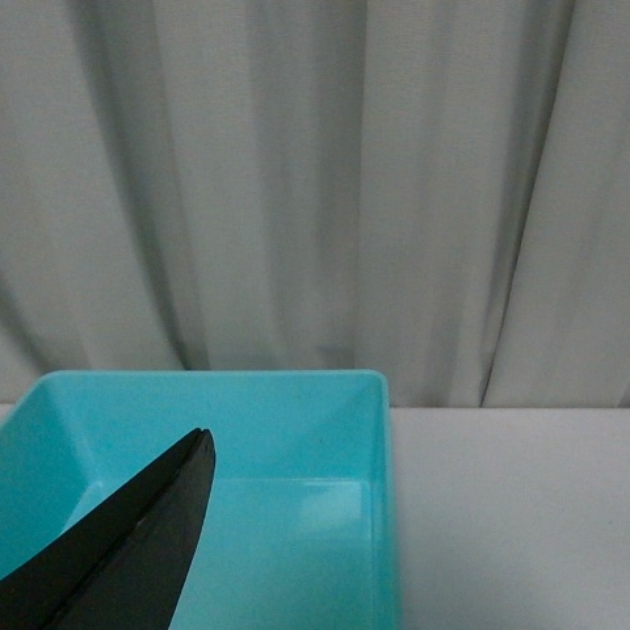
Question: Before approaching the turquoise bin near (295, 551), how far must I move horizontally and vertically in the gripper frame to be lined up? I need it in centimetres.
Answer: Move the gripper 6.1 centimetres left and 25.6 centimetres down.

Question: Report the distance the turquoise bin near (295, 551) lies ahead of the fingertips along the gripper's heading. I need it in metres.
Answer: Close to 0.161 metres.

